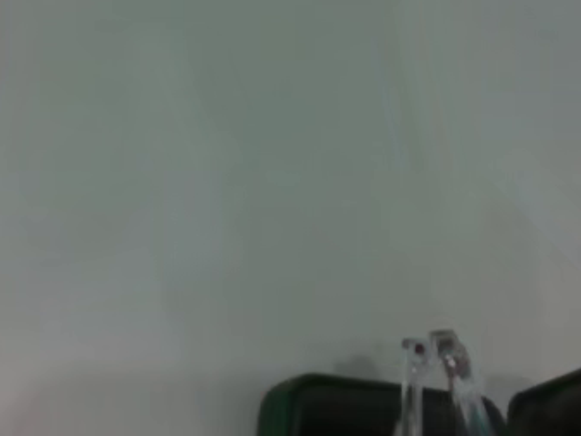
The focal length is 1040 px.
### Give the depth of the surface at (71, 400) relative to the camera. (Unit: metres) Round it.
The camera sees the surface at (71, 400) at a depth of 0.23 m.

### The surface at (362, 369) is how far from the camera? (Unit: metres) Round it.
From where the picture was taken, the surface at (362, 369) is about 0.26 m away.

### Is the surface at (292, 107) or is the surface at (128, 317) the farther one from the camera?
Of the surface at (292, 107) and the surface at (128, 317), the one with the larger depth is the surface at (292, 107).

### I want to know how far the surface at (71, 400) is from the surface at (128, 317). (Unit: metres) Round it.
The 3D distance between the surface at (71, 400) and the surface at (128, 317) comes to 0.02 m.

